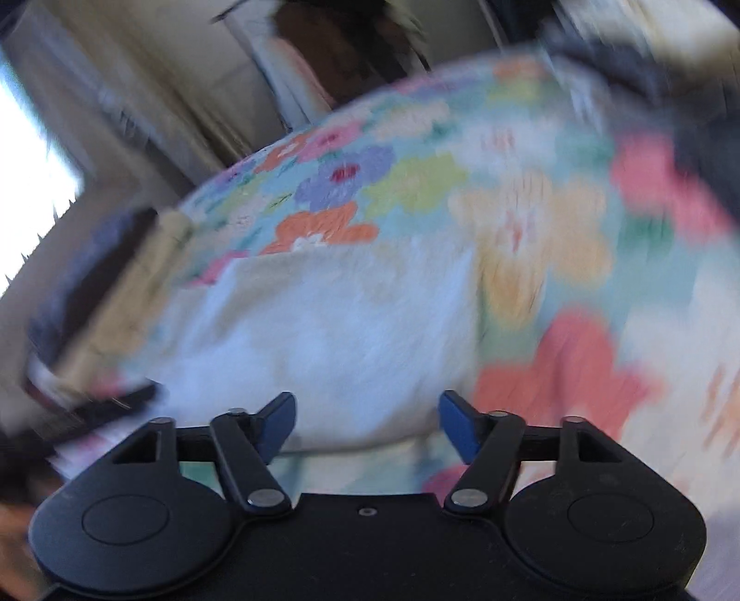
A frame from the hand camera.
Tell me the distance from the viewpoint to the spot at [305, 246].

37.9 cm

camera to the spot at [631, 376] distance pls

14.7 cm

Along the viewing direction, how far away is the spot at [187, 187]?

139.4 cm

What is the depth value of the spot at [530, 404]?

17.2 cm

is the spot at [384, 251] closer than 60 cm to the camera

yes

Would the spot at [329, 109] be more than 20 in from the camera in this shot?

yes

